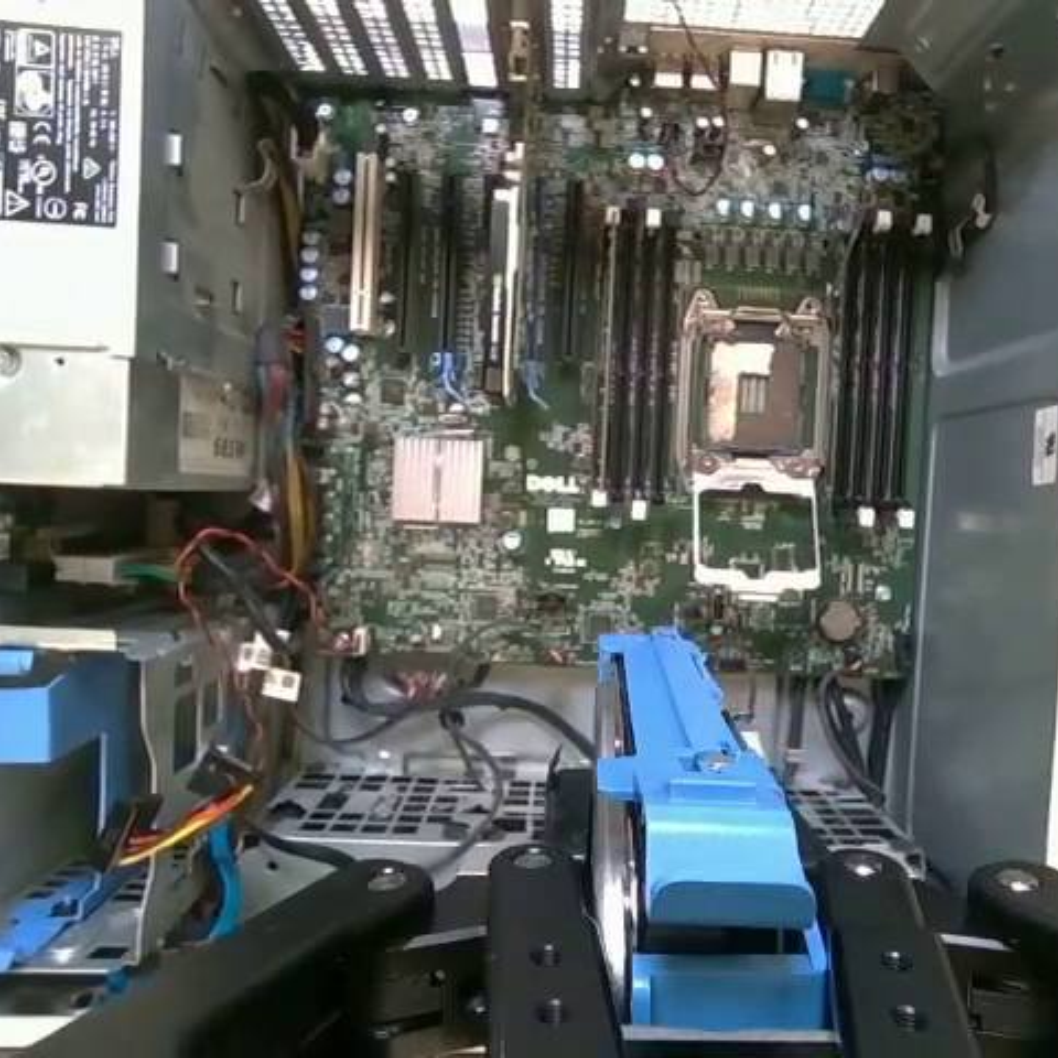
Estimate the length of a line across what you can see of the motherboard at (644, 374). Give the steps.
True size ~ 31.3 cm
Edge pixels: (312, 361), (922, 385)
Size in pixels = sqrt((922 - 312)**2 + (385 - 361)**2) = 610 px
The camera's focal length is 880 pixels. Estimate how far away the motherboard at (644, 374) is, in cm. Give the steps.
Distance from the camera = focal length * true size / size in pixels = 880 * 31.3 / 610 = 45.2 cm
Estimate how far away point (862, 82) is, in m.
0.438
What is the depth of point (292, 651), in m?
0.413
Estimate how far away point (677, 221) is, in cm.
44.1
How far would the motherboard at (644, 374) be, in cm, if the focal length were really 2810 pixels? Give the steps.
Distance from the camera = focal length * true size / size in pixels = 2810 * 31.3 / 610 = 144.2 cm
